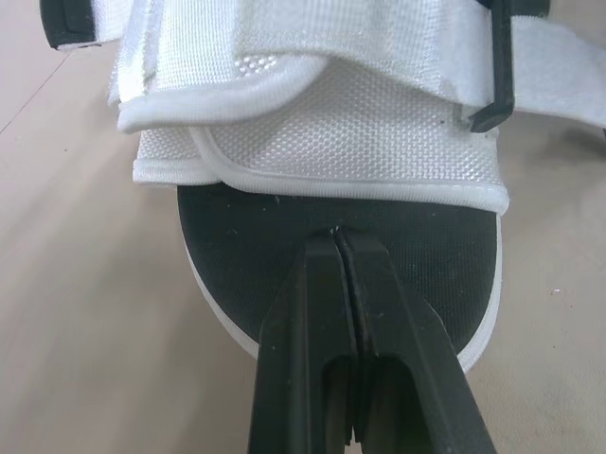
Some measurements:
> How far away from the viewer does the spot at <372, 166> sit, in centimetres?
Looks like 9.4 cm.
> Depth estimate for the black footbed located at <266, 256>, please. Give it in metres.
I'd say 0.098 m.
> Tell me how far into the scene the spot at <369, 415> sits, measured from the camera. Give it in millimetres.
I'd say 60 mm.
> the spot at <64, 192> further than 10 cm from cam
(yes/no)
Yes
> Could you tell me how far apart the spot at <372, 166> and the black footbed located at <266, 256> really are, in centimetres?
They're about 3.6 cm apart.
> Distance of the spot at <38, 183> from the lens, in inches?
The depth is 6.5 in.
